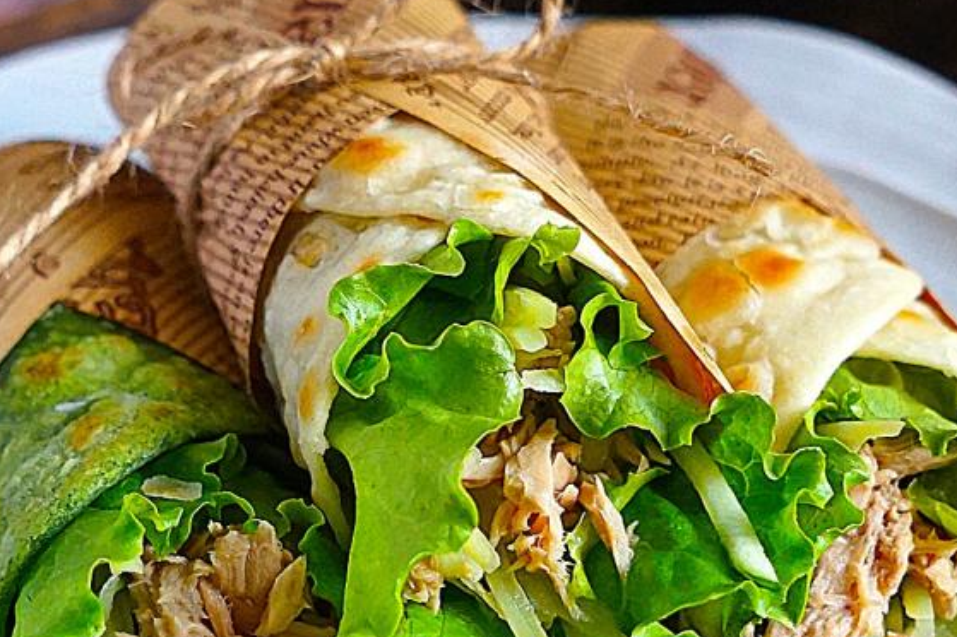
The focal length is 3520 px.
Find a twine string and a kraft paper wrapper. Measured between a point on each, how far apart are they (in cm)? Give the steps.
Twine string: pixel (278, 81), depth ≈ 57.7 cm
Kraft paper wrapper: pixel (329, 119), depth ≈ 57.4 cm
Gap across the image ≈ 1.1 cm
Depth gap = 57.7 − 57.4 = 0.3 cm
Straight-line distance = √(gap across the image² + depth gap²) = √(1.1² + 0.3²) = 1.1 cm
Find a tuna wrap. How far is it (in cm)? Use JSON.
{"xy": [877, 411], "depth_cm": 53.3}
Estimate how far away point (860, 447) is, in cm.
53.2
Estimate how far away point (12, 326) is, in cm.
57.3
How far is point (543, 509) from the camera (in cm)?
51.9
